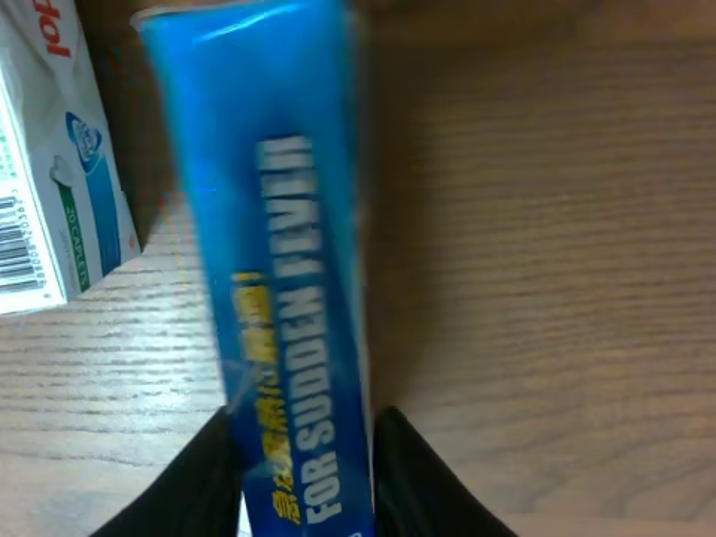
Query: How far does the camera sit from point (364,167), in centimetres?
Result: Depth: 16.6 cm.
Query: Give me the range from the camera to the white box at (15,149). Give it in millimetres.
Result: Looks like 112 mm.
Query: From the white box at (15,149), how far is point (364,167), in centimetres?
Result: Straight line: 10.3 cm.
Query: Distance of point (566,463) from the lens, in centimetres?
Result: Depth: 20.1 cm.
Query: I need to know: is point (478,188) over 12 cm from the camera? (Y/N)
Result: Y.
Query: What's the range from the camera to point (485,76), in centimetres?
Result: Point (485,76) sits about 15.9 cm away.
